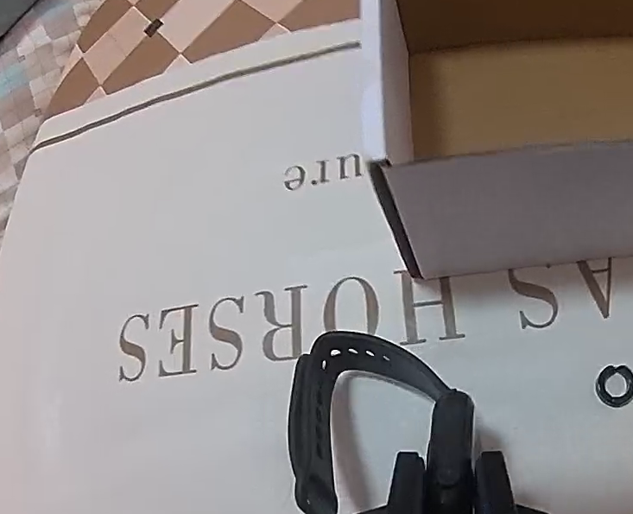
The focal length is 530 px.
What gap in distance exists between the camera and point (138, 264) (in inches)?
9.11

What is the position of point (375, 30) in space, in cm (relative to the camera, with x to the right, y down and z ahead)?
(1.4, -6.7, 14.7)

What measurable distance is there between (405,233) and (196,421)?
0.105m

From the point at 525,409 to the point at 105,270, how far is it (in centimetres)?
19.1

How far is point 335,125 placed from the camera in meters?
0.228

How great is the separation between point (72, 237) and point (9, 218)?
0.073 meters

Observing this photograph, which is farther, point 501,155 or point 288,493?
point 288,493

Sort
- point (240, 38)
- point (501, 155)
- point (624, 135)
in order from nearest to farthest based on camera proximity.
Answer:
point (501, 155) → point (624, 135) → point (240, 38)

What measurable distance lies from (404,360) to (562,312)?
0.056m

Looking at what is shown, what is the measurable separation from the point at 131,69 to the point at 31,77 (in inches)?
4.11

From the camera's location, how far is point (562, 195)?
133 millimetres

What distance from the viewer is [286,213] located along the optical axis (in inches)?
8.50

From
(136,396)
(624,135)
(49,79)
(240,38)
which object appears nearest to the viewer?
(624,135)

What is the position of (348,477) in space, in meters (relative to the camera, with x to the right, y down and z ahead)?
(0.009, 0.072, 0.164)

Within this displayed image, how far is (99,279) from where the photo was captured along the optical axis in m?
0.237

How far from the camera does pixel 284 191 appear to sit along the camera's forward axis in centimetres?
22.1

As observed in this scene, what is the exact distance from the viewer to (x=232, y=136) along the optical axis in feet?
0.805

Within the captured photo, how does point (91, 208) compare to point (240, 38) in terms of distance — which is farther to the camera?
point (240, 38)

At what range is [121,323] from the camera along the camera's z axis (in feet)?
0.726

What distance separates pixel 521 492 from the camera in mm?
144

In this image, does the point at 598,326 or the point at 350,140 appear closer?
the point at 598,326

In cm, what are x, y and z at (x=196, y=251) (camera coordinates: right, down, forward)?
(-5.1, -0.3, 22.3)

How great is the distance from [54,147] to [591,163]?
29.7cm
